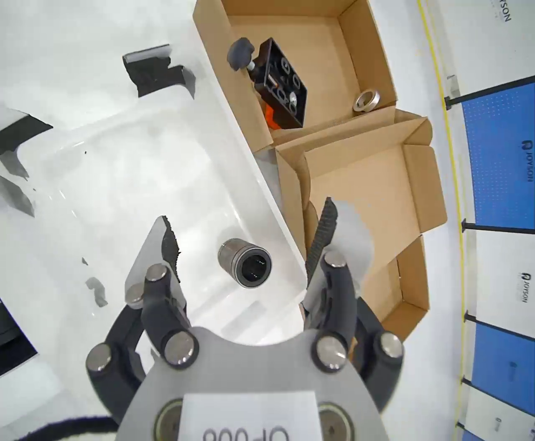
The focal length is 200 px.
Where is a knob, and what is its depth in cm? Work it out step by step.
Pixel: (280, 89)
Opposite edges: (240, 38), (304, 120)
Apparent span = √((304 - 240)² + (120 - 38)²) = 104 px
Real span ≈ 13.4 cm
Depth = focal length · real span / apparent span = 200 · 13.4 / 104 = 25.8 cm
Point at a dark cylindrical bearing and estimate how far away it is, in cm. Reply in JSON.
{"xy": [244, 262], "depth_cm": 24.0}
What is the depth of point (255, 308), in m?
0.279
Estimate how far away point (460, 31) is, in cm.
156.7
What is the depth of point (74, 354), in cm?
21.9
